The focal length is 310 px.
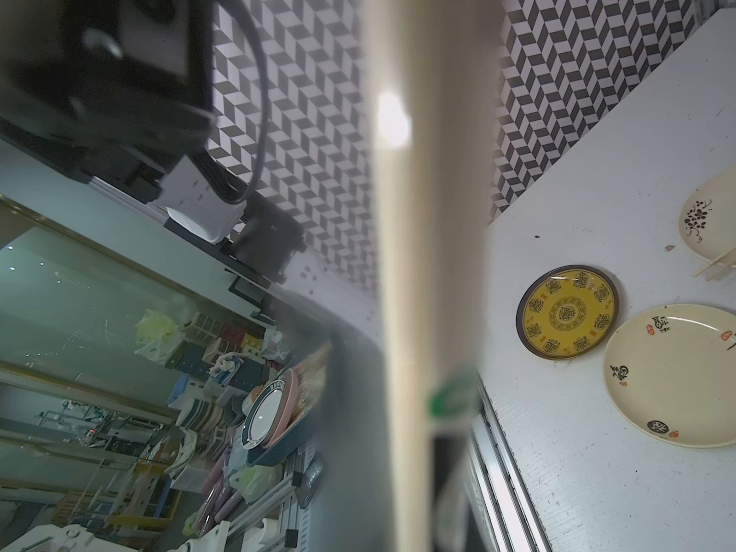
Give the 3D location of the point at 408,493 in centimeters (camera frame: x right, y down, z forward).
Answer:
(0.9, 4.6, 6.7)

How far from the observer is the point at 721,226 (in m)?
0.332

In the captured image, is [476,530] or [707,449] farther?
[476,530]

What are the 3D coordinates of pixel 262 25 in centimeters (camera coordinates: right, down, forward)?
(-15.8, -36.0, 51.9)

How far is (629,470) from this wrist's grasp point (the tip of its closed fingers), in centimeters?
36.1

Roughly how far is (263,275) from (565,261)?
1.557ft

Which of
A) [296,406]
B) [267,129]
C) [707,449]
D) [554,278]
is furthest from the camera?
[296,406]

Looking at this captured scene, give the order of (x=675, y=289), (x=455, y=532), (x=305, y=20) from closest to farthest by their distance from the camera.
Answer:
(x=455, y=532) < (x=675, y=289) < (x=305, y=20)

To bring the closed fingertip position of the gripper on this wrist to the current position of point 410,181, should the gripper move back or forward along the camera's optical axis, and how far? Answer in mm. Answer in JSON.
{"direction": "back", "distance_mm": 35}

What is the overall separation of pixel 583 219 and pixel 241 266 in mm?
547

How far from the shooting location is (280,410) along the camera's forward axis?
779 mm

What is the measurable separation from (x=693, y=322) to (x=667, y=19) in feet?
1.903

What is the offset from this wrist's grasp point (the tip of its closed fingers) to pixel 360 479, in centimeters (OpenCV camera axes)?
(-2.5, 30.2, 47.9)

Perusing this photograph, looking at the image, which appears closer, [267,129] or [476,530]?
[476,530]

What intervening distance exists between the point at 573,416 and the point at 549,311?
14.8 centimetres

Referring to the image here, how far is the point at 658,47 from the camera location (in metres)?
0.545

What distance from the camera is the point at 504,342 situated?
485mm

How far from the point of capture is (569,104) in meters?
0.589

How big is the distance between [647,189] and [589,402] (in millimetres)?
331

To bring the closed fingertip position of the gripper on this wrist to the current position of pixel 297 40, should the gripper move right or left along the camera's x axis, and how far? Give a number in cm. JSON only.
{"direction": "left", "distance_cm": 12.1}

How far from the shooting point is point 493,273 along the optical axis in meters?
0.585

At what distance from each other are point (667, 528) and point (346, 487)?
494 mm

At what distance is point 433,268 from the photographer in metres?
0.061

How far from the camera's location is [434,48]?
0.159 ft

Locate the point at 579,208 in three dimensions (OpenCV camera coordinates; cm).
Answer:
(37.8, -11.2, 50.8)

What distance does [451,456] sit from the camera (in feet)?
0.222

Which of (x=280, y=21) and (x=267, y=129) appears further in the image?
(x=267, y=129)
